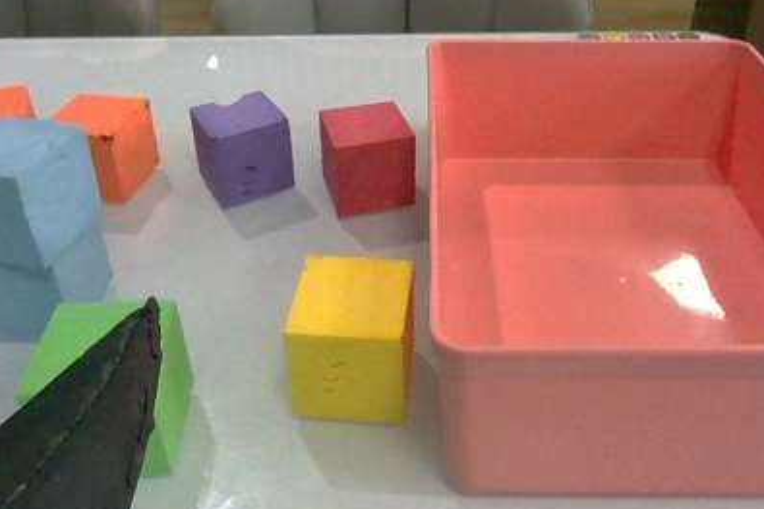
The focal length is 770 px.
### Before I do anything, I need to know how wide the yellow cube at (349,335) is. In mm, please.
62 mm

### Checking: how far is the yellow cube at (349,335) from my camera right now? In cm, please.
37.6 cm

